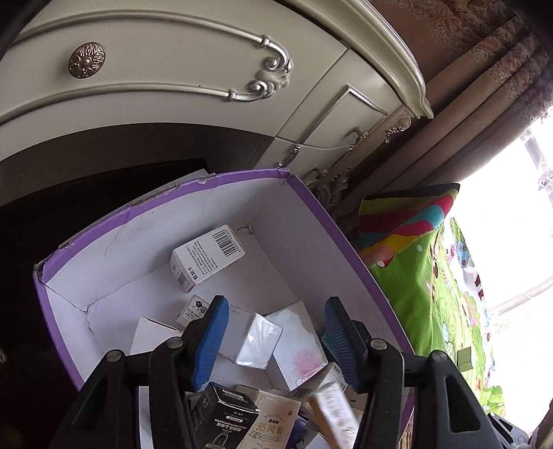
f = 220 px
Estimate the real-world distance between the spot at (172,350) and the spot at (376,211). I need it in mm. The straight-line distance between the spot at (172,350) and the spot at (376,211) is 534 millimetres.
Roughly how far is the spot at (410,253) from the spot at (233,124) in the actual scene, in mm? The actual distance between the spot at (410,253) and the spot at (233,124) is close to 264 millimetres.
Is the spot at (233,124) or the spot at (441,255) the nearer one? Looking at the spot at (233,124) and the spot at (441,255), what sits nearer the lens is the spot at (233,124).
